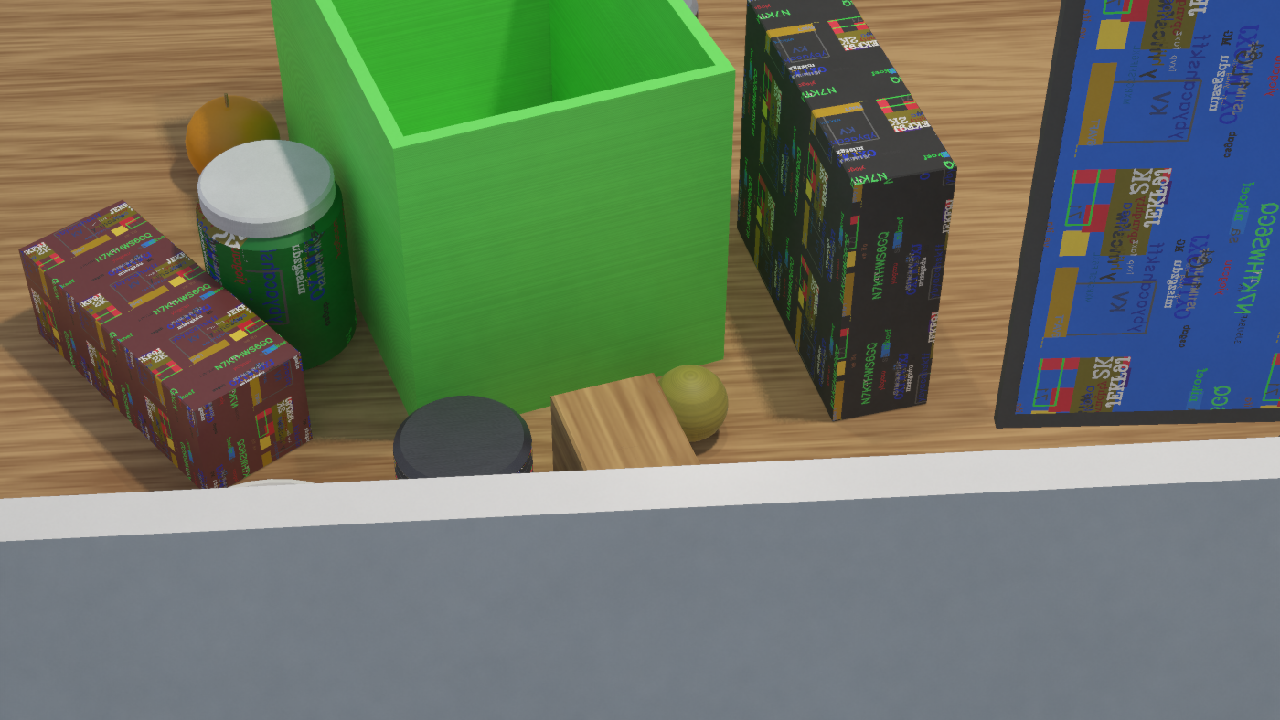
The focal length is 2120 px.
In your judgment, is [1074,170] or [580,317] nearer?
[1074,170]

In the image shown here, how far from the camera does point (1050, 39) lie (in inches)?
63.12

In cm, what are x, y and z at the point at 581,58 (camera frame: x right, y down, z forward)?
(-4.0, -20.4, 143.7)

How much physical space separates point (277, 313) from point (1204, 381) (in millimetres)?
545

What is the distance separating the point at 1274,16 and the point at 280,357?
1.915 feet

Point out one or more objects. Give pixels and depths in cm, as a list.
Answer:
- box (168,345): 123.9 cm

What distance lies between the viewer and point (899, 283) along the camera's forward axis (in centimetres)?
123.3

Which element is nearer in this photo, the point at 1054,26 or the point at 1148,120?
the point at 1148,120

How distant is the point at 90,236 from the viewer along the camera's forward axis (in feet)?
4.308

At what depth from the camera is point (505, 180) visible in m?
1.178

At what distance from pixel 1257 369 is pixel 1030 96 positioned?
465mm

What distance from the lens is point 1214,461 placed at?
2.429 feet

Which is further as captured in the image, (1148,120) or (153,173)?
(153,173)

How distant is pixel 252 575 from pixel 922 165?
0.569 meters

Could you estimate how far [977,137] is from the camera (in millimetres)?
1512

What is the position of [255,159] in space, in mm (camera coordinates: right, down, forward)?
(-233, -122, 1284)

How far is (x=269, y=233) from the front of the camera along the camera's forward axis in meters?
1.248

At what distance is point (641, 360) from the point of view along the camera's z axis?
131.1 cm
